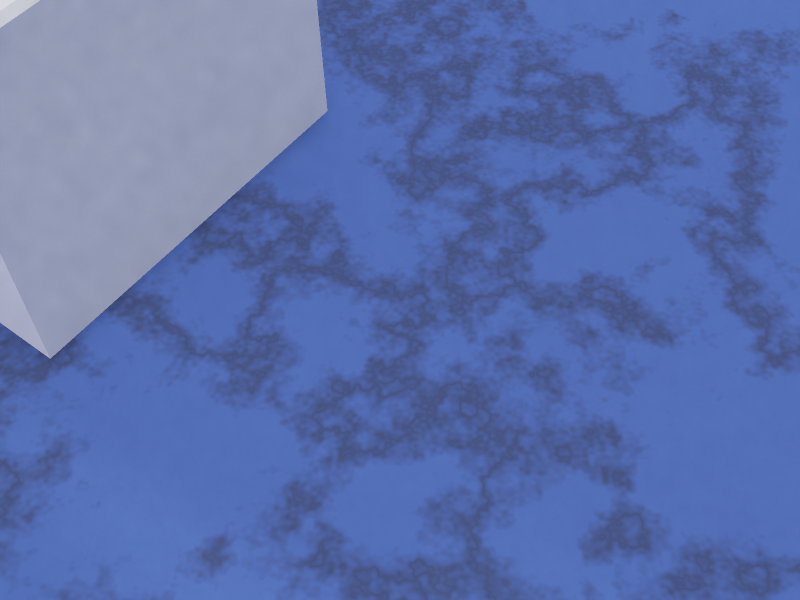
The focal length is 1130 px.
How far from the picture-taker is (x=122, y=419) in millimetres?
304

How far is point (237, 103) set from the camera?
32.8 centimetres

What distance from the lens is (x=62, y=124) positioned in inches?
10.76

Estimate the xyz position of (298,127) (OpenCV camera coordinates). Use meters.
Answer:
(-0.032, -0.055, 0.362)

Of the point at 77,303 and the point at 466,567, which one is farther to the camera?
the point at 77,303

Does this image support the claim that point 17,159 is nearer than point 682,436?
Yes

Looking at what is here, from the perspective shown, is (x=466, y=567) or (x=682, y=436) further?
(x=682, y=436)

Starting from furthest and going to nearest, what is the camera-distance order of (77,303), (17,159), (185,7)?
(77,303)
(185,7)
(17,159)

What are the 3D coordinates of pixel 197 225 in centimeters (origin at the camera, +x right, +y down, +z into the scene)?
(-6.1, -2.2, 34.2)

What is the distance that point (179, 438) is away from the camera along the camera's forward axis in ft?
0.985

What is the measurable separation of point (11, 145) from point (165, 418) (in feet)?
0.275

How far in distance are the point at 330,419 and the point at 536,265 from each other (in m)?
0.078

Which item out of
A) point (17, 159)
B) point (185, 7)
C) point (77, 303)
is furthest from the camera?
point (77, 303)

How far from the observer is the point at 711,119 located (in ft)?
1.208

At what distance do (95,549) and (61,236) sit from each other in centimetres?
8.0

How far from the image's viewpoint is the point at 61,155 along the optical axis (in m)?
0.278

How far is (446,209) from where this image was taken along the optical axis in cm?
34.7

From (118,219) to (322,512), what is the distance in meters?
0.098

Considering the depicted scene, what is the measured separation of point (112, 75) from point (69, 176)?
0.091 ft

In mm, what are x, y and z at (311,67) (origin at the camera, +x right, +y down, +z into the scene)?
(-27, -72, 351)

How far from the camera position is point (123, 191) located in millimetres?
305

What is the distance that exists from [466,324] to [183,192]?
90 mm

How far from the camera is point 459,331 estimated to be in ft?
1.047
